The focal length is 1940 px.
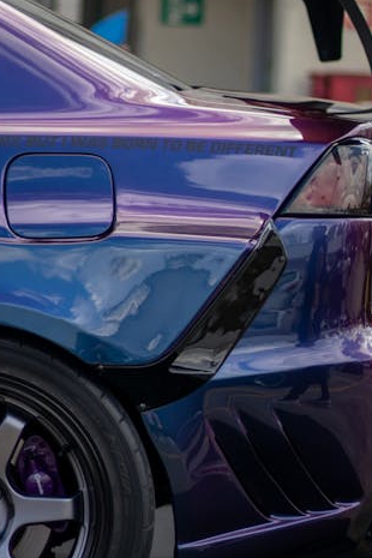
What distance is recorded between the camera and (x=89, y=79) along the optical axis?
376 cm

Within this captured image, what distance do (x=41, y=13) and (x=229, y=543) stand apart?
116cm

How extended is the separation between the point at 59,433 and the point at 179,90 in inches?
31.9

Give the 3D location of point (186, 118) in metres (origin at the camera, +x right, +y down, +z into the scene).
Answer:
(0.00, -0.31, 3.75)

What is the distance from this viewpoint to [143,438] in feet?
11.9

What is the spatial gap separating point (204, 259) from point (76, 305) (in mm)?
261

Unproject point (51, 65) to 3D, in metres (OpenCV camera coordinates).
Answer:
(-0.26, -0.41, 3.75)

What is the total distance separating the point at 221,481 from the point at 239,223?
1.60 ft

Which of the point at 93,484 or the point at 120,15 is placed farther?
the point at 120,15

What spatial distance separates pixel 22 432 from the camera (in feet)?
11.8

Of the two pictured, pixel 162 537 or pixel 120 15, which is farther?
pixel 120 15

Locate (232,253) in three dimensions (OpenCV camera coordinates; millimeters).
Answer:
(87, -47, 3646)

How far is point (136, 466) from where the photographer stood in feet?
11.7

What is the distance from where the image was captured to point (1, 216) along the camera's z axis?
358cm

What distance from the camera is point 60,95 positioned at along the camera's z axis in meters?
3.72

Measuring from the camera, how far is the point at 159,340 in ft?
11.8

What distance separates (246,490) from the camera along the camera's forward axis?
3664mm

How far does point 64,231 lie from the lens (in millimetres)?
3589

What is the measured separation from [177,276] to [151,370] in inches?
7.1

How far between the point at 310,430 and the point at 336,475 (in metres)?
0.11
